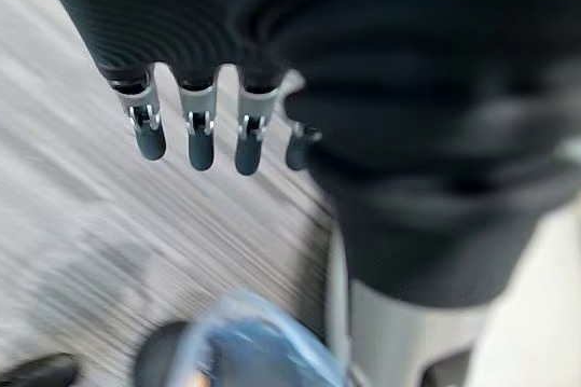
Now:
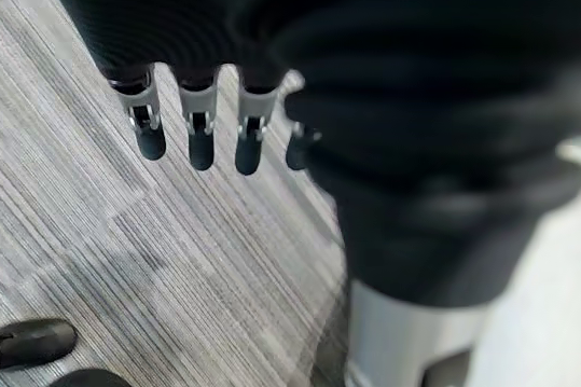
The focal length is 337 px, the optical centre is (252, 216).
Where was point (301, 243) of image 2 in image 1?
[263, 216]
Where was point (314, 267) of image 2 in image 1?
[279, 235]
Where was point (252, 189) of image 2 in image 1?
[207, 178]
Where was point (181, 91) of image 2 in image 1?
on the gripper
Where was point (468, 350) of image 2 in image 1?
on the gripper
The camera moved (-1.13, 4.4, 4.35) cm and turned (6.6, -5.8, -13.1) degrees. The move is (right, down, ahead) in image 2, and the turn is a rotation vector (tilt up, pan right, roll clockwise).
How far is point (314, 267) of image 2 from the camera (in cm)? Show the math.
Match in image 1: (279, 235)
Lens distortion: small
With the camera's turn undone = (279, 235) rotated by (-6.6, 5.8, 13.1) degrees = (304, 284)
Parallax in y = 284 - 267 = 17 px
Pixels from centre = 284 - 216 = 68 px
Depth = (focal length * move down - pixels from centre * move ahead) / parallax = (337 * 4.4 - 68 * 4.35) / 17 = (1482.8 - 295.8) / 17 = 1187 / 17 = 69.8 cm
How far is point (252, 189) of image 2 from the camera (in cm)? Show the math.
Match in image 1: (207, 178)
Lens distortion: small
With the camera's turn undone = (207, 178) rotated by (-6.6, 5.8, 13.1) degrees = (247, 212)
Parallax in y = 212 - 189 = 23 px
Pixels from centre = 212 - 216 = -4 px
Depth = (focal length * move down - pixels from centre * move ahead) / parallax = (337 * 4.4 - (-4) * 4.35) / 23 = (1482.8 - (-17.4)) / 23 = 1500.2 / 23 = 65.2 cm
